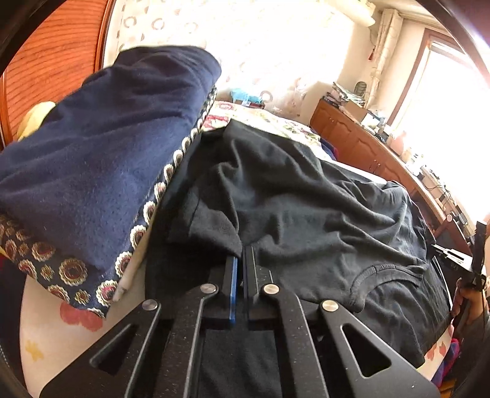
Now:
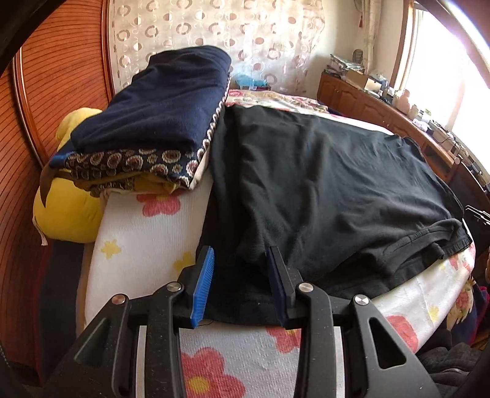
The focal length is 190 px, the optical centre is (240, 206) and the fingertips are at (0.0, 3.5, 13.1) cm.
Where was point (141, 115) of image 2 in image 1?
[44, 172]
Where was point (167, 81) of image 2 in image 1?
[116, 96]
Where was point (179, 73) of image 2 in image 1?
[133, 84]
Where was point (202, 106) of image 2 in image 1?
[133, 165]
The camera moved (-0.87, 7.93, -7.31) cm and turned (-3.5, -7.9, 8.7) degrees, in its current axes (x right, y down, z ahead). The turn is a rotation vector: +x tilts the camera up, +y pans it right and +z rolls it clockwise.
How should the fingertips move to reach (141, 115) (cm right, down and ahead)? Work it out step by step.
Match in image 1: (44, 172)
Lens distortion: too large to triangulate
Depth by eye ≈ 14.8 cm
Right of the camera ≈ -9.5 cm
Down from the camera ≈ -8.6 cm
Offset = (right, down, depth) - fingertips = (-9.5, -8.6, 14.8) - (0.0, 3.5, 13.1) = (-9.5, -12.1, 1.7) cm
Would the fingertips close on that exact spot? no
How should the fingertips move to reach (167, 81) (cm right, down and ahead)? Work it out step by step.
Match in image 1: (116, 96)
Lens distortion: too large to triangulate
Depth by eye ≈ 19.8 cm
Right of the camera ≈ -9.7 cm
Down from the camera ≈ -16.6 cm
Offset = (right, down, depth) - fingertips = (-9.7, -16.6, 19.8) - (0.0, 3.5, 13.1) = (-9.7, -20.1, 6.7) cm
Would the fingertips close on that exact spot? no
